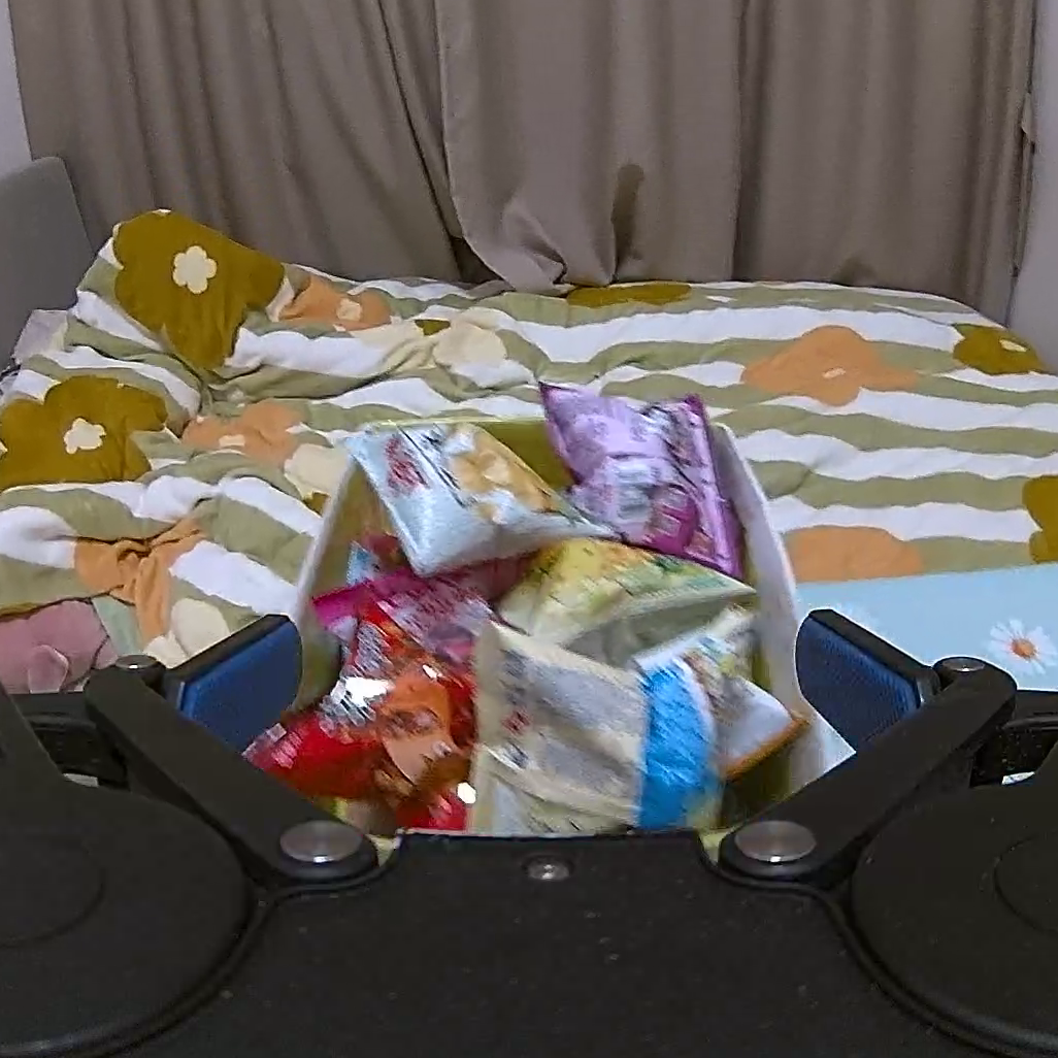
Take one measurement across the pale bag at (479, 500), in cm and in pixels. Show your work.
Real span ~ 7.1 cm
Endpoints: (463, 425), (492, 560)
Span in pixels = sqrt((492 - 463)**2 + (560 - 425)**2) = 138 px
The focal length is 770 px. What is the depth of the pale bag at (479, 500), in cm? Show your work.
Distance from the camera = focal length * real span / span in pixels = 770 * 7.1 / 138 = 39.6 cm
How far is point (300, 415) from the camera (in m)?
1.113
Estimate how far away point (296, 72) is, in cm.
132.4
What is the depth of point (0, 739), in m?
0.067
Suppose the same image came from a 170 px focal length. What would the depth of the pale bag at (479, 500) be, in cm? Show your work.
Distance from the camera = focal length * real span / span in pixels = 170 * 7.1 / 138 = 8.7 cm
